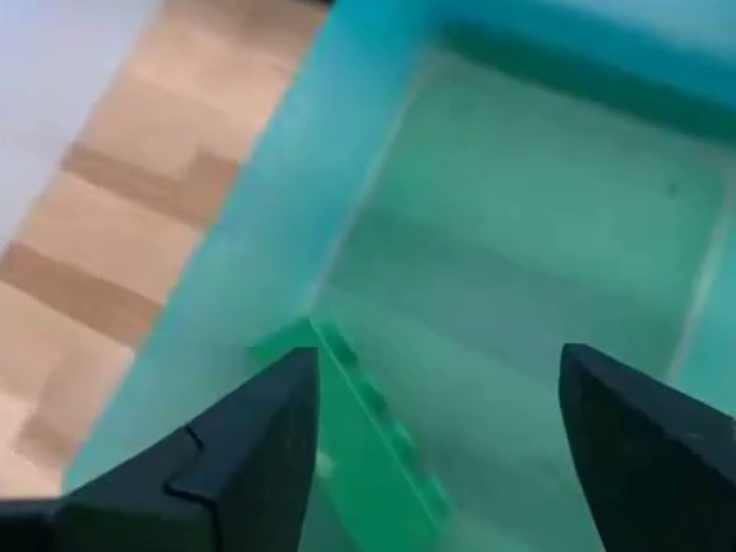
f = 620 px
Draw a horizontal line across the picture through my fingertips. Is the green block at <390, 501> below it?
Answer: yes
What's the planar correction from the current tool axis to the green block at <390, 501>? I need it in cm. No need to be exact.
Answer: left 1, down 5
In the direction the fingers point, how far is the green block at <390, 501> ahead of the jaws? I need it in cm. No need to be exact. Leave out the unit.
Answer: 2
